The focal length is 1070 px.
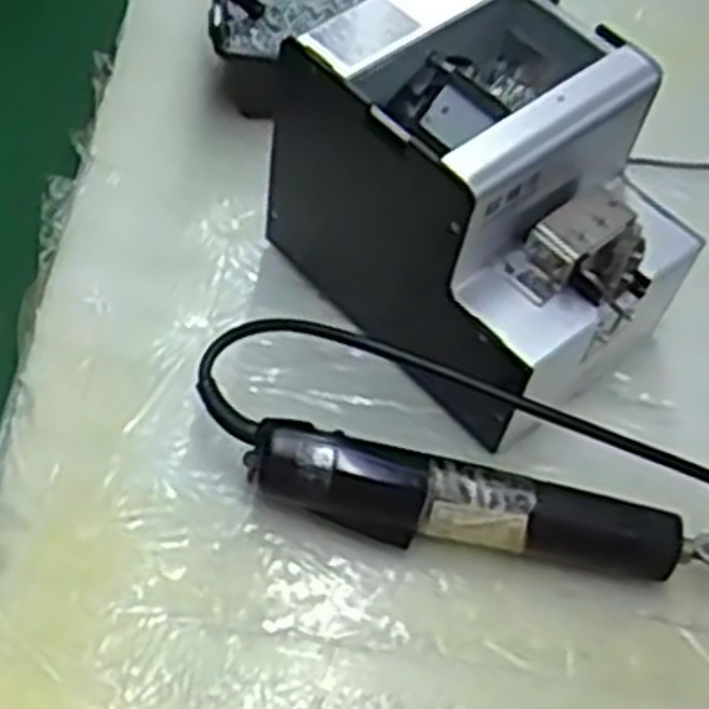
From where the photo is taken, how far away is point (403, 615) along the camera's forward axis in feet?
1.61

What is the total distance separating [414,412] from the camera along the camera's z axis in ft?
1.85

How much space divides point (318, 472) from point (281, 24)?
0.29 meters

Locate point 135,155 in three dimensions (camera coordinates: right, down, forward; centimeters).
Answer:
(-13.4, -12.1, 65.7)

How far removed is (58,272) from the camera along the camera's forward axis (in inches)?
23.10

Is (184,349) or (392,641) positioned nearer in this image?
(392,641)

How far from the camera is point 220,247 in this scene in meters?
0.62

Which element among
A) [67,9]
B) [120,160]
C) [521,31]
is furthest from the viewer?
[67,9]

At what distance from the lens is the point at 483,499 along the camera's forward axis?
494 millimetres

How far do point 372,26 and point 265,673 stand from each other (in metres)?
0.30

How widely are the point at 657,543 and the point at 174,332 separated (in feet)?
0.88

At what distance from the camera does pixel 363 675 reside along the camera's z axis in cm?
47.3

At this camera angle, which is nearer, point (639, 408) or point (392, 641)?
point (392, 641)

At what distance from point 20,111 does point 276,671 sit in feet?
1.35

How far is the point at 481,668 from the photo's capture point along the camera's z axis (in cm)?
48.3

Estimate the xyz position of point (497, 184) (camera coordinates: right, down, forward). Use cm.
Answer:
(6.0, -7.2, 47.6)

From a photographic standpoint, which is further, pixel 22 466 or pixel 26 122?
pixel 26 122

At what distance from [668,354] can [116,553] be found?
12.29 inches

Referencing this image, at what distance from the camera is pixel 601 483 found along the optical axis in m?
0.54

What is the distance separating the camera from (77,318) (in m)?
0.57

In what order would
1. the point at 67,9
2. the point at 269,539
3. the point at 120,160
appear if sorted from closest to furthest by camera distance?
1. the point at 269,539
2. the point at 120,160
3. the point at 67,9

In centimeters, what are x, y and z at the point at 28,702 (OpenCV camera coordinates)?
(-14.2, 15.2, 44.6)

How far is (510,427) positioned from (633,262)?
0.320 feet
